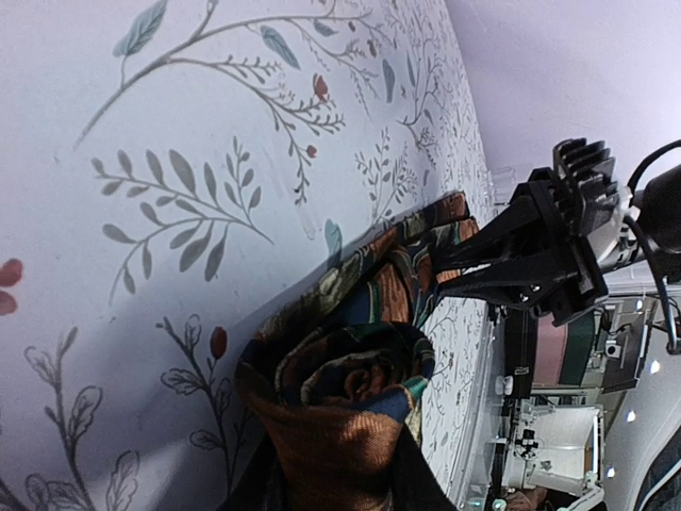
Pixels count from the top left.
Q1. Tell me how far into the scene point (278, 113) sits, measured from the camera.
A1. 11.2 centimetres.

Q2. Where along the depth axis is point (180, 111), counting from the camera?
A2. 7.9 centimetres.

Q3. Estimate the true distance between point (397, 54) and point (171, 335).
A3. 23.2 centimetres.

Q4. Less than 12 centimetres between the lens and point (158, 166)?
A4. Yes.

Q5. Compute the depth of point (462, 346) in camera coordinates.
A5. 34.7 centimetres.

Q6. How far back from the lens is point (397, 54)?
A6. 22.7 centimetres.

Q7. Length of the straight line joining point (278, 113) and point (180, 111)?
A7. 4.0 centimetres.

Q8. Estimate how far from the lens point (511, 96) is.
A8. 60.5 centimetres.

